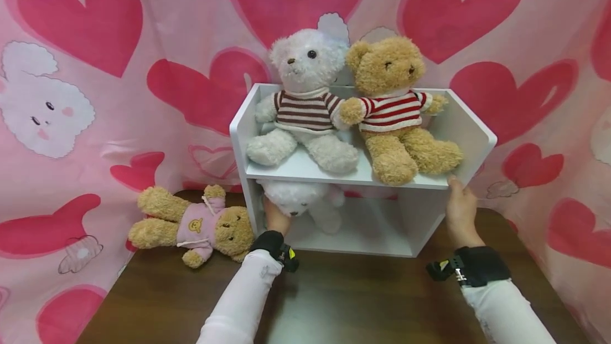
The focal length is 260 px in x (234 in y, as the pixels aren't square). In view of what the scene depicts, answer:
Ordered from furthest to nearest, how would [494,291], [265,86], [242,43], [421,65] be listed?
[265,86] → [242,43] → [421,65] → [494,291]

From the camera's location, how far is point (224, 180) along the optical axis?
74.8 centimetres

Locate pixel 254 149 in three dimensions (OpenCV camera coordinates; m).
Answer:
(-0.090, -0.045, 0.451)

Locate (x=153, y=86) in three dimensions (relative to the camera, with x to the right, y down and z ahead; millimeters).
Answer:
(-285, -178, 468)

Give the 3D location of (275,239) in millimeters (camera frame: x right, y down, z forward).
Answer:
(-57, 142, 493)

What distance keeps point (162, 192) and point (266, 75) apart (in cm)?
38.4

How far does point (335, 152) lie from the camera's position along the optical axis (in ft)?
1.473

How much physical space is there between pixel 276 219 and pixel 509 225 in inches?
26.08

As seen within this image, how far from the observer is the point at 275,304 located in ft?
1.857

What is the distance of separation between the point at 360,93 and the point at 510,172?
0.505 meters

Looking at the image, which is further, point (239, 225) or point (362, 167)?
point (239, 225)

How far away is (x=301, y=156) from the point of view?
1.676 ft

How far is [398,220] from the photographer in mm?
727

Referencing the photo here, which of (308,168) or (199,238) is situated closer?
(308,168)

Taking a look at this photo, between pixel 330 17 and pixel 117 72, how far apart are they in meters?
0.382

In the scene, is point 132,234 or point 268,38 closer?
point 268,38

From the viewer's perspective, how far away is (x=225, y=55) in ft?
1.603

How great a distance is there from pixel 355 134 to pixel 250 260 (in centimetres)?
34.9

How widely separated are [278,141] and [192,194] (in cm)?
50.3

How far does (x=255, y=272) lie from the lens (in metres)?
0.415

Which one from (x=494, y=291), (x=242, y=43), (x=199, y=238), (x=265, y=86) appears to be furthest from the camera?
(x=199, y=238)

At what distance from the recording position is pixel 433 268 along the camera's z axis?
44.5 centimetres

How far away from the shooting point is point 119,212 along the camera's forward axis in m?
0.595
